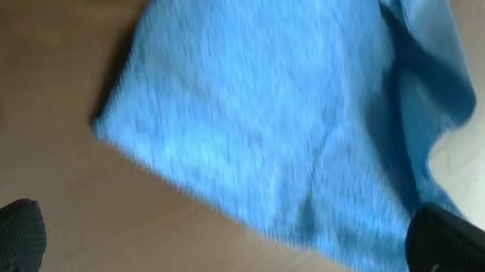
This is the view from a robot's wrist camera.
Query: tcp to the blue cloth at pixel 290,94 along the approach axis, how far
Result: About 12.3 cm, forward only.
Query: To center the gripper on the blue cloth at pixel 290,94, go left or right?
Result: My answer: right.
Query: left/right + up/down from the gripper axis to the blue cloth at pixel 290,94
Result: You'd move 3.8 cm right and 3.1 cm down.
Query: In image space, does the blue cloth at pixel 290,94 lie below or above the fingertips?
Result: In the image, the blue cloth at pixel 290,94 is above the fingertips.
